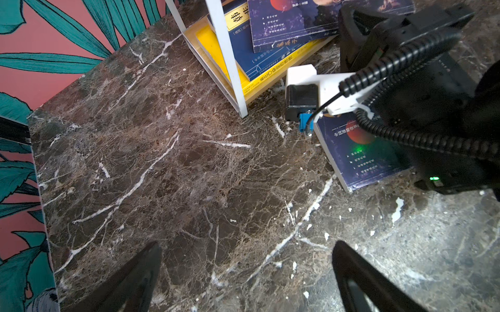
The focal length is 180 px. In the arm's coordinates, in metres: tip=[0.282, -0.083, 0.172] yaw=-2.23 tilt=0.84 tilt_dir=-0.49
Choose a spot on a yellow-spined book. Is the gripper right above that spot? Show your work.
Yellow-spined book: pixel (205, 35)
Going straight down, the gripper lands at: (266, 232)
Gap right in the image ≈ -0.084 m
Gap up in the image ≈ 0.290 m
Image right, in the arm's axes = (cos(yaw), sin(yaw)) = (cos(-2.23), sin(-2.23)) = (-0.612, -0.790)
Image up, in the arm's axes = (-sin(yaw), cos(yaw)) = (0.790, -0.612)
Move = gap right × image right + gap up × image up = -0.084 × (-0.612, -0.790) + 0.290 × (0.790, -0.612) = (0.281, -0.111) m
Goal = tip + move = (0.282, -0.083) + (0.281, -0.111) = (0.563, -0.194) m
Distance to move = √(0.281² + (-0.111)²) = 0.302 m
Lined up (within 0.02 m)? 0.302 ≥ 0.02, so no
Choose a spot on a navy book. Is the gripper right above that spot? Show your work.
Navy book: pixel (254, 63)
Going straight down, the gripper lands at: (266, 232)
Gap right in the image ≈ -0.003 m
Gap up in the image ≈ 0.216 m
Image right, in the arm's axes = (cos(yaw), sin(yaw)) = (cos(-2.23), sin(-2.23)) = (-0.612, -0.790)
Image up, in the arm's axes = (-sin(yaw), cos(yaw)) = (0.790, -0.612)
Move = gap right × image right + gap up × image up = -0.003 × (-0.612, -0.790) + 0.216 × (0.790, -0.612) = (0.172, -0.130) m
Goal = tip + move = (0.282, -0.083) + (0.172, -0.130) = (0.454, -0.213) m
Distance to move = √(0.172² + (-0.130)²) = 0.216 m
Lined up (within 0.02 m)? 0.216 ≥ 0.02, so no
